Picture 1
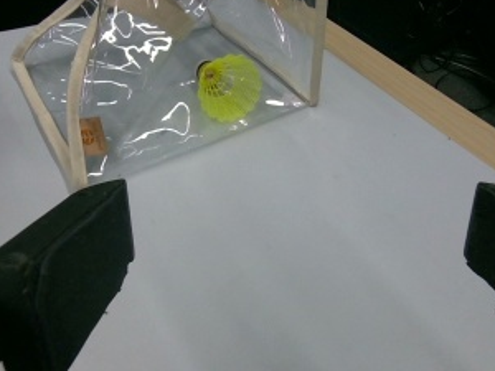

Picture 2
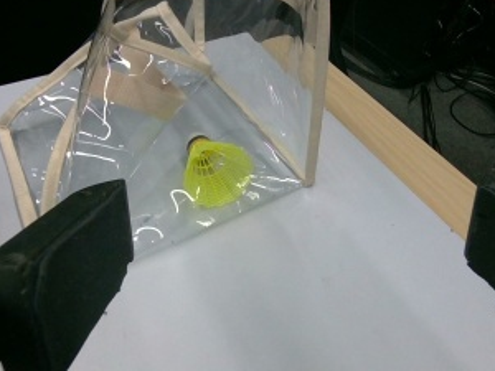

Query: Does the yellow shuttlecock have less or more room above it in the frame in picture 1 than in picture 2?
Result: less
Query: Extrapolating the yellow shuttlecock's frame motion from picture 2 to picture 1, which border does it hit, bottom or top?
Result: top
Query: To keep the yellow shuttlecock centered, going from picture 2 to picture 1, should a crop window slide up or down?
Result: up
